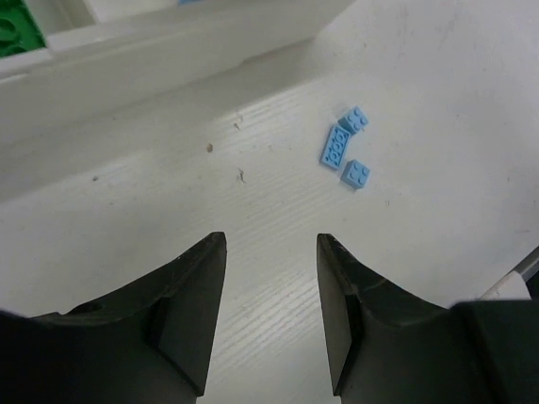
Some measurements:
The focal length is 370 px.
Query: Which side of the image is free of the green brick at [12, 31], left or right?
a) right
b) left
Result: a) right
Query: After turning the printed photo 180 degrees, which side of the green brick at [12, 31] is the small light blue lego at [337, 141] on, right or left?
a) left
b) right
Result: a) left
